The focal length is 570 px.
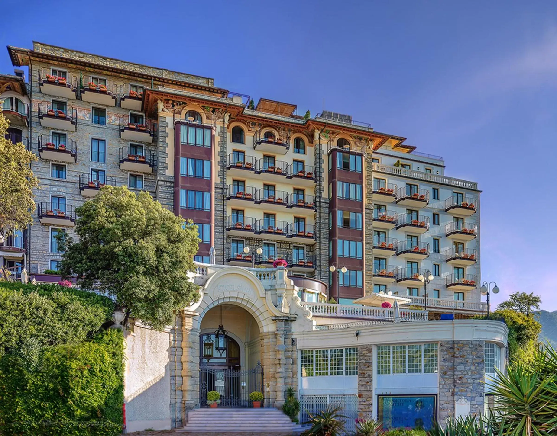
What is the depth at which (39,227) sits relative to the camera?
42.3m

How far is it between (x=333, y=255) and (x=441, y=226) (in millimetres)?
13735

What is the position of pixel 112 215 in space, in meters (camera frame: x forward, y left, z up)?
(26.28, 7.63, 0.13)

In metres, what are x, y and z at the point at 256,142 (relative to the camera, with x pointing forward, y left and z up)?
(47.75, 1.83, 6.35)

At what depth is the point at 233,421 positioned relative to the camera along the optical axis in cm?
2822

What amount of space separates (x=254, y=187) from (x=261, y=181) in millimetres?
1003

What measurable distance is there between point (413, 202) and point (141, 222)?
33.2 metres

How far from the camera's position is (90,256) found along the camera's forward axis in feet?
86.4

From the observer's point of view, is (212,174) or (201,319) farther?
(212,174)

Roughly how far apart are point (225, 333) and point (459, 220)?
30.6 metres

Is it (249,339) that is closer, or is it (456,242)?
(249,339)

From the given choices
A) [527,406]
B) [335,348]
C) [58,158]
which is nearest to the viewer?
[527,406]

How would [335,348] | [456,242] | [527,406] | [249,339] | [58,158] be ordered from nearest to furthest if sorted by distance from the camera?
[527,406] → [335,348] → [249,339] → [58,158] → [456,242]

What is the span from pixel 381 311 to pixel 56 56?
30.6m

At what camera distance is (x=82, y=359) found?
22.6 metres

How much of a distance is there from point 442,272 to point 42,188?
35908mm

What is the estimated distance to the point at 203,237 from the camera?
43.4m

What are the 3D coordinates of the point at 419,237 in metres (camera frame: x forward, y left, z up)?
(54.06, -13.31, -1.81)

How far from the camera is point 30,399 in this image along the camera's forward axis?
21984 millimetres

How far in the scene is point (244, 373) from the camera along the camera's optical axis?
31922 millimetres

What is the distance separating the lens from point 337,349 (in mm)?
29422

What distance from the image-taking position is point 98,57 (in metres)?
46.5

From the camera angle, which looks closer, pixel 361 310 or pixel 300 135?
pixel 361 310
